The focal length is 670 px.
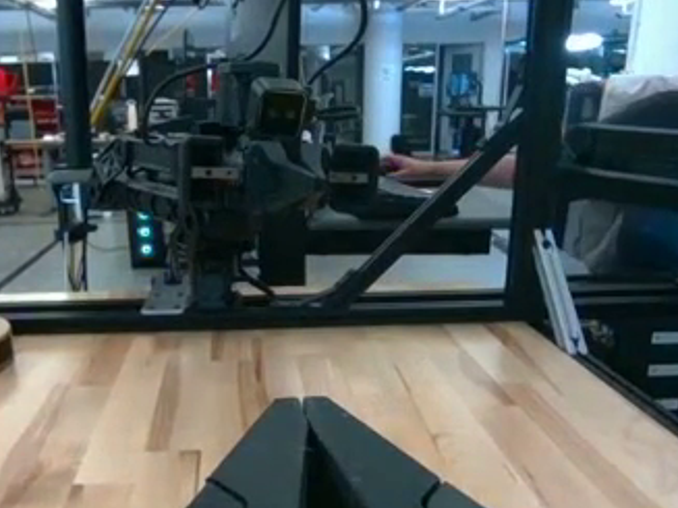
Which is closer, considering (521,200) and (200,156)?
(200,156)

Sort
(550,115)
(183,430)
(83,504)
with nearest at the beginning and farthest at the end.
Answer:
(83,504), (183,430), (550,115)

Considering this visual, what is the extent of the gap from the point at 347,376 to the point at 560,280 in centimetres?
27.5

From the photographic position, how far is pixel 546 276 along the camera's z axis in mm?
775

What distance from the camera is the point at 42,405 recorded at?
0.552 meters

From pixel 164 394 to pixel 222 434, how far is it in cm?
9.4

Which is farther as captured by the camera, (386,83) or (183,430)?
(386,83)

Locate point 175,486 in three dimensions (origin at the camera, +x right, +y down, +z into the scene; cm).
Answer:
(-11.2, 15.8, 43.7)

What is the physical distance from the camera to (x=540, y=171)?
79.0cm

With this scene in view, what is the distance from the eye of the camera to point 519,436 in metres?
0.530

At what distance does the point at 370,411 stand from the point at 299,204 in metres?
0.184

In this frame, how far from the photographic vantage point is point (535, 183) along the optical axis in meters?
0.793

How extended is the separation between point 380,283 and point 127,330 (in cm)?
36.0

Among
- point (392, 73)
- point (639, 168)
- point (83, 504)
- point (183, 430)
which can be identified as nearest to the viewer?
point (83, 504)

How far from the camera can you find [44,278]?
3.349 meters

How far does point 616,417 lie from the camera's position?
0.570m

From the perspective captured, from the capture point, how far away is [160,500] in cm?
42.0

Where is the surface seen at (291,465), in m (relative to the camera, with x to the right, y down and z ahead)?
(-0.006, 0.025, 0.078)

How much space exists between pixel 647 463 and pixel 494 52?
14.816 ft

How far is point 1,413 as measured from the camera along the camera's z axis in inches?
20.87

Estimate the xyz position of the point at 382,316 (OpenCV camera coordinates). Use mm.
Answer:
(48, 73, 795)

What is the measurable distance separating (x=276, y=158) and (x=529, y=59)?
1.092ft

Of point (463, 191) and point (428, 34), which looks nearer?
point (463, 191)
